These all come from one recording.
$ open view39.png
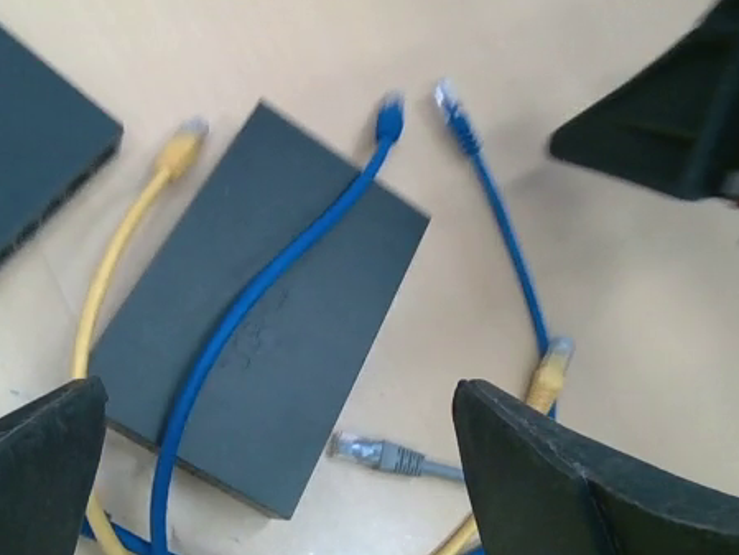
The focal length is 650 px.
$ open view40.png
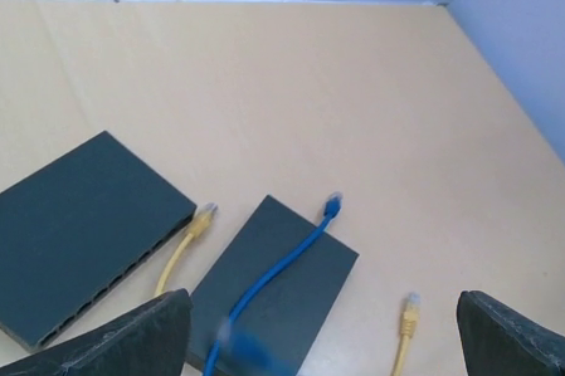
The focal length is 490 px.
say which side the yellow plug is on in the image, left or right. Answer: right
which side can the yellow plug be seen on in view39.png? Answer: left
